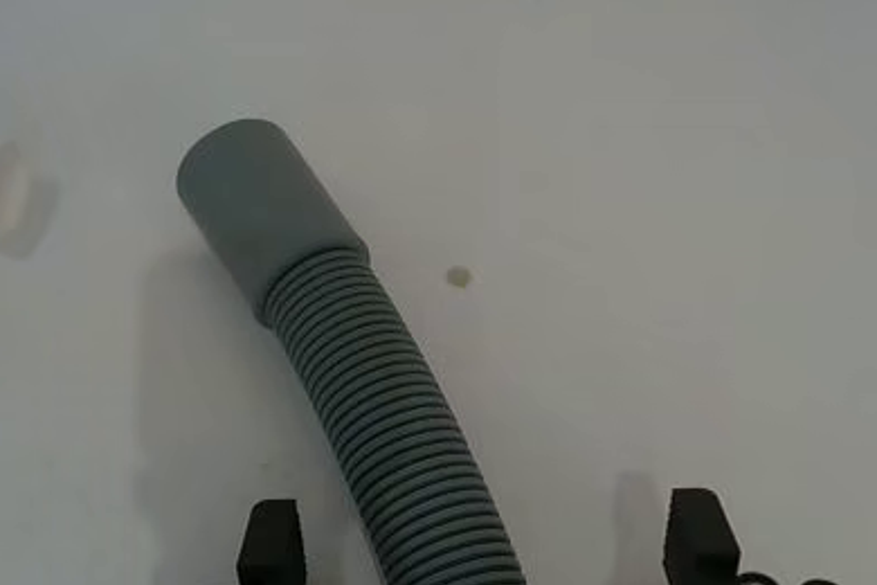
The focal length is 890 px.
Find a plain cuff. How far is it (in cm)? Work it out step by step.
Location: (252, 190)
Edges: (212, 244), (314, 173)
Size in pixels = sqrt((314 - 212)^2 + (244 - 173)^2) = 124 px
Actual size: about 2.6 cm
Depth = focal length * actual size / size in pixels = 890 * 2.6 / 124 = 18.7 cm
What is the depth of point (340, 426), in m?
0.164
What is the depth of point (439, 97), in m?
0.218
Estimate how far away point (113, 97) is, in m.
0.209
